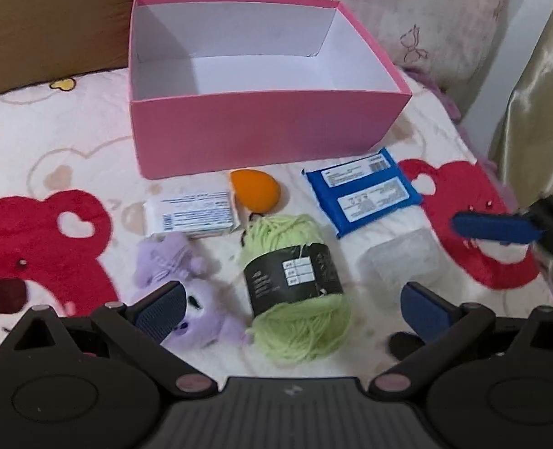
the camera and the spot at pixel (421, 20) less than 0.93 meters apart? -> Yep.
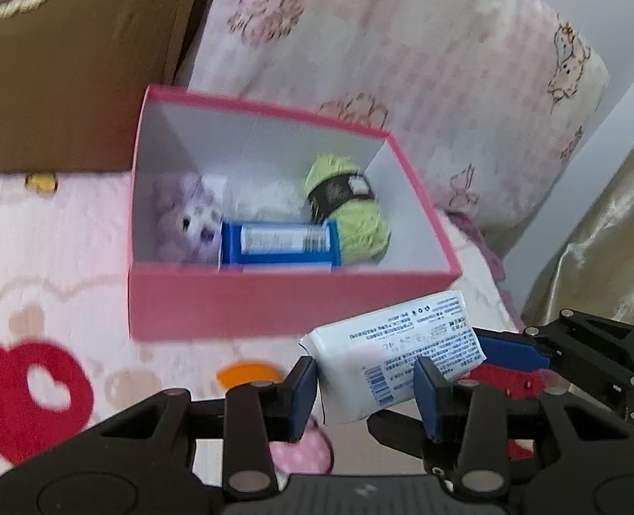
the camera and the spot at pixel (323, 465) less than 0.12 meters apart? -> Nope.
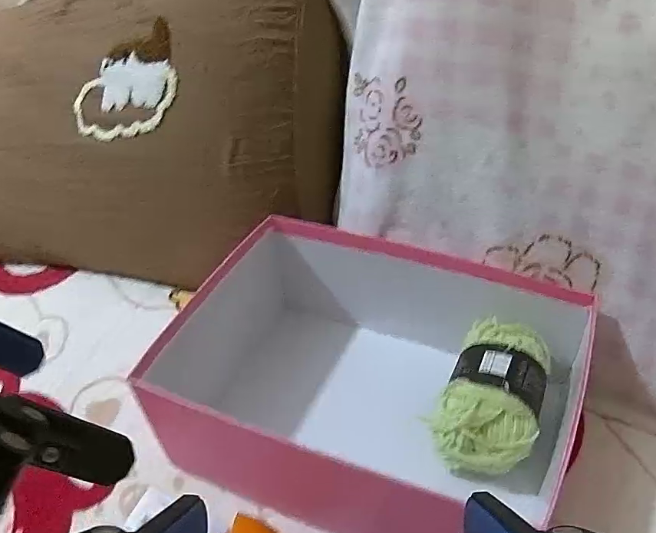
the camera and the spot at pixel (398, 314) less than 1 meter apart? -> Yep.
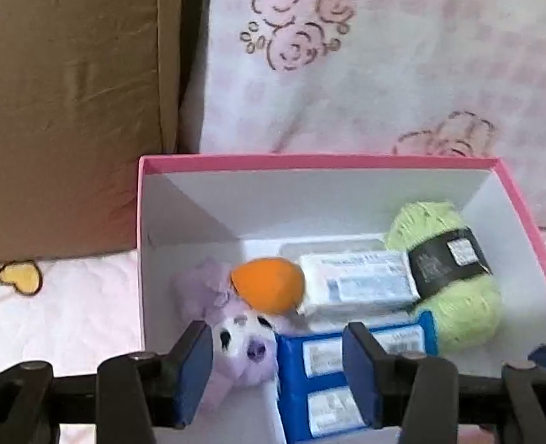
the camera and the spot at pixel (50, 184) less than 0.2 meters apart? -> Nope.
